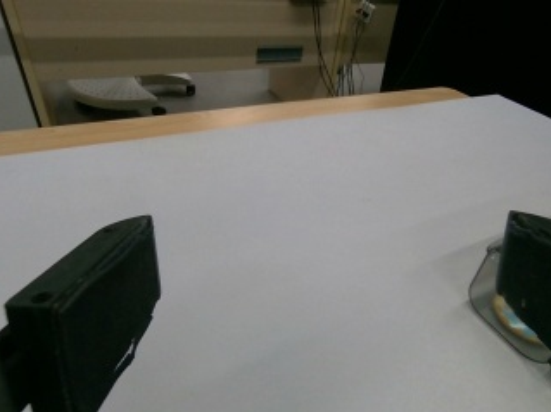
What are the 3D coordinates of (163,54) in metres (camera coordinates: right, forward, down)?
(-0.404, 1.366, -0.549)

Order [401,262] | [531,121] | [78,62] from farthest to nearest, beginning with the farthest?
[78,62], [531,121], [401,262]

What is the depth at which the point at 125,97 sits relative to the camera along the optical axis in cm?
170.0

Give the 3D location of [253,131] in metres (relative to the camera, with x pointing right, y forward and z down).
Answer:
(-0.025, 0.432, -0.085)

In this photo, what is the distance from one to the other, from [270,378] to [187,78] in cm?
201.7

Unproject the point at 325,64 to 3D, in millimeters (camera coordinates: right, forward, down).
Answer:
(225, 1664, -632)

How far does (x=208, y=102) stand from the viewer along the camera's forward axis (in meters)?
1.962

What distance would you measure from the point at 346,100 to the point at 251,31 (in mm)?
1009

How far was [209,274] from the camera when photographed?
255 mm

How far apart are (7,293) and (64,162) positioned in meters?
0.151

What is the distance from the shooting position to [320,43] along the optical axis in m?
1.592

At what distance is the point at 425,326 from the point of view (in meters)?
0.235

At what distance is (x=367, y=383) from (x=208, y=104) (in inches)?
74.71

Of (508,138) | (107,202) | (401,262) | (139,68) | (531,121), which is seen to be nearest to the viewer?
(401,262)

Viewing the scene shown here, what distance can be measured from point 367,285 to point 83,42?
4.336 feet

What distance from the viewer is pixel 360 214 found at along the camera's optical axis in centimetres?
32.5

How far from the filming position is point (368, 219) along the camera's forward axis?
32.0cm

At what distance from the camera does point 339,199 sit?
1.120 feet

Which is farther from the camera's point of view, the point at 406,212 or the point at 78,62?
the point at 78,62

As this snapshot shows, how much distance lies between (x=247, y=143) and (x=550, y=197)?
0.323 metres

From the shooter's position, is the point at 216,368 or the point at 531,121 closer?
the point at 216,368

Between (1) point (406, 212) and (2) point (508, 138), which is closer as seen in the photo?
(1) point (406, 212)

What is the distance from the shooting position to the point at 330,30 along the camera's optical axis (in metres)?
1.568
